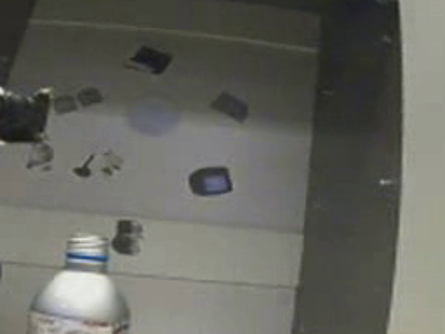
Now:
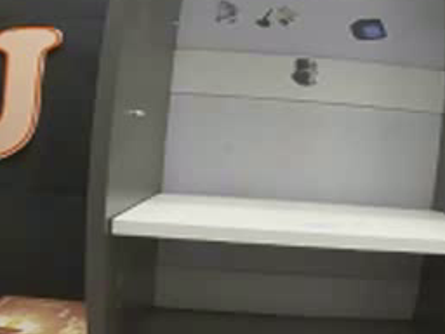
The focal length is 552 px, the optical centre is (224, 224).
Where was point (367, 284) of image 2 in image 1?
out of view
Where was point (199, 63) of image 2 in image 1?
[2, 222]
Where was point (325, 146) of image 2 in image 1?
[148, 326]
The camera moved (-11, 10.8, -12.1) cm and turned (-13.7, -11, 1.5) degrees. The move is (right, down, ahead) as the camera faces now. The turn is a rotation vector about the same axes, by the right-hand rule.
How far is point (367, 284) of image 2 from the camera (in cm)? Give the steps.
Match in image 1: out of view, so can't triangulate
Estimated depth ≈ 89.6 cm
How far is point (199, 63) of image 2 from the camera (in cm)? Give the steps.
Match in image 1: (2, 222)
Lens distortion: too large to triangulate
Estimated depth ≈ 77.6 cm
